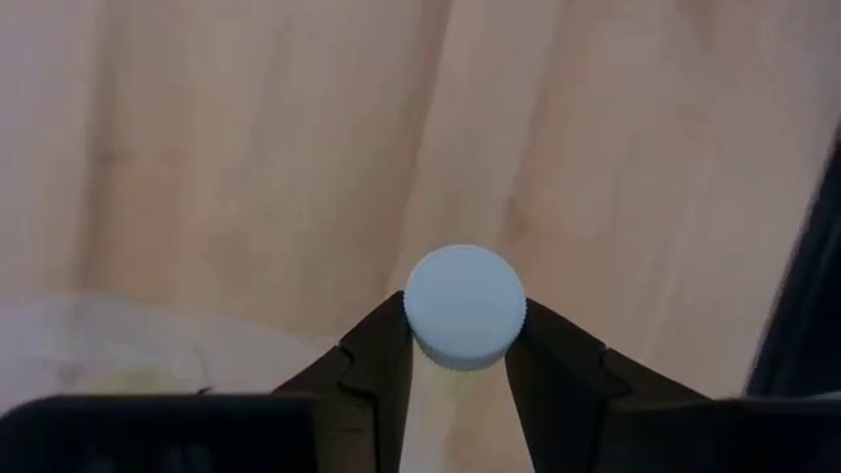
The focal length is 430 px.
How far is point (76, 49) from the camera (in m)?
0.17
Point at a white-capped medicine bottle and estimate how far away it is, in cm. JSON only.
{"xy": [463, 305], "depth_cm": 8.7}
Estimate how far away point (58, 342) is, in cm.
19.0
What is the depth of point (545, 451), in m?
0.08
